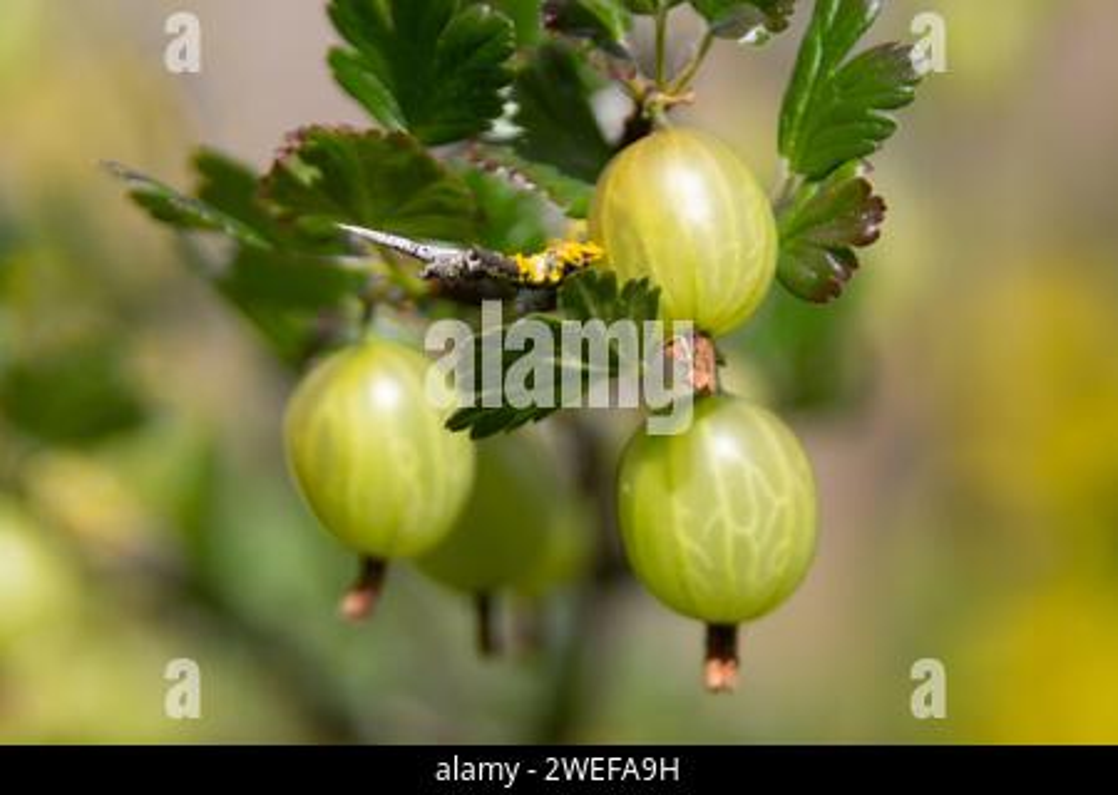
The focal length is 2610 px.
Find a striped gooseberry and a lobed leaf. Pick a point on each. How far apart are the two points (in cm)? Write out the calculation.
Striped gooseberry: pixel (719, 520), depth: about 22.7 cm
Lobed leaf: pixel (577, 309), depth: about 21.6 cm
Gap in the image plane: about 2.2 cm
Depth gap = 22.7 - 21.6 = 1.1 cm
Total distance = sqrt(gap in the image plane^2 + depth gap^2) = sqrt(2.2^2 + 1.1^2) = 2.5 cm
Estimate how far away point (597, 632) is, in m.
0.339
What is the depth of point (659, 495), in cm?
22.8
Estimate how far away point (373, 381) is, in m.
0.242
